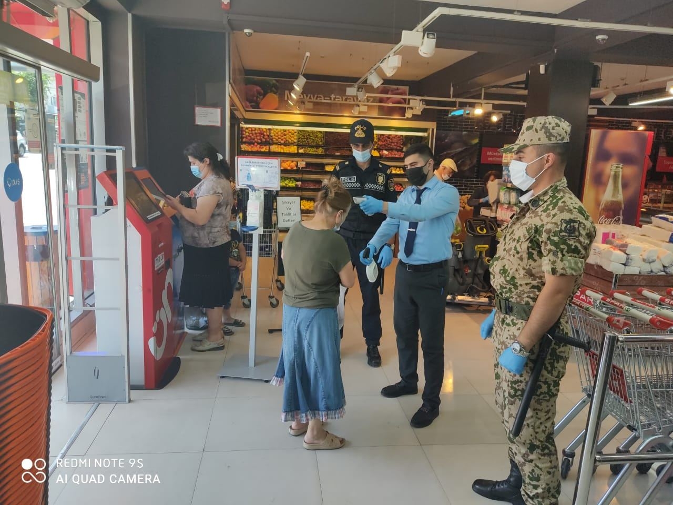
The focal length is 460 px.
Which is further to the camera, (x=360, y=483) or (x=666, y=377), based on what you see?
(x=360, y=483)

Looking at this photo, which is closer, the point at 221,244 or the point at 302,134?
the point at 221,244

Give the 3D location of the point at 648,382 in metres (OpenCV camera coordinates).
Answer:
(1.28, 0.54, 1.88)

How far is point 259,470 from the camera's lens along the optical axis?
244cm

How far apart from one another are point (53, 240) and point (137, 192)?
1.00m

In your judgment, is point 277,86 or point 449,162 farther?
point 277,86

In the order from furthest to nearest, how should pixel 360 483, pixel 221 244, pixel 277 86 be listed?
pixel 277 86
pixel 221 244
pixel 360 483

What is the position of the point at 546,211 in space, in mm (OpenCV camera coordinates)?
(838, -162, 1824)

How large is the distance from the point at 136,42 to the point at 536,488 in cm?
502

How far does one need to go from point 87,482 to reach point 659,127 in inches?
594

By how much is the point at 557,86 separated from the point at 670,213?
133 inches

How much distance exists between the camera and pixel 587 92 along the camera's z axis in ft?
18.4

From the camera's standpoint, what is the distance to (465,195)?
10.8m

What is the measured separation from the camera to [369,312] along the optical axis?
3.87 metres

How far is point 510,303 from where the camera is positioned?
6.48 ft

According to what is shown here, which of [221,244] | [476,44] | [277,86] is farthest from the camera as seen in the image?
[277,86]

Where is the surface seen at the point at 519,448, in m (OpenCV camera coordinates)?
(0.81, 0.86, 2.01)

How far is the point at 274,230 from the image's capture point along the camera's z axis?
555cm

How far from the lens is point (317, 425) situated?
8.68 ft

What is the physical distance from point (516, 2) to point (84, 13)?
14.1ft

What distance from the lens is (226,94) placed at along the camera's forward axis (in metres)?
5.21

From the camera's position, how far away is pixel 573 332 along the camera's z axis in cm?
229

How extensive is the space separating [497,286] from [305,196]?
317 inches
